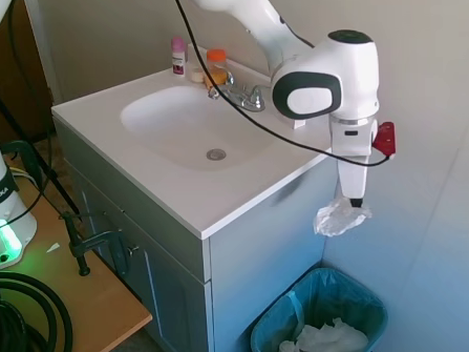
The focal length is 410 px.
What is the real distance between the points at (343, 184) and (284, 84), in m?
0.19
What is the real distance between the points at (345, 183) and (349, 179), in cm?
1.1
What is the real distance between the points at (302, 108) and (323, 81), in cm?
5.3
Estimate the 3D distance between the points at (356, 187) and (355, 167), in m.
0.04
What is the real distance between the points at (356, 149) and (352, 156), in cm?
1.9
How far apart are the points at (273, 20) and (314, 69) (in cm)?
13.1
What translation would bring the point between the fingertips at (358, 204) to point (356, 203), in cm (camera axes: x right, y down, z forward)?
-0.7, -0.3, -1.2
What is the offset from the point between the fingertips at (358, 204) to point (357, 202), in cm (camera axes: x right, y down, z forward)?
-0.6, -0.6, -1.5
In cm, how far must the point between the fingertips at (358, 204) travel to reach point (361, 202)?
1.9
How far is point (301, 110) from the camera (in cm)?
64.8
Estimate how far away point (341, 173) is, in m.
0.68
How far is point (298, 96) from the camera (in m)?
0.64
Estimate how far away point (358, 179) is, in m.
0.67
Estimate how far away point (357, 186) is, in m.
0.68
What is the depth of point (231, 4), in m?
0.59
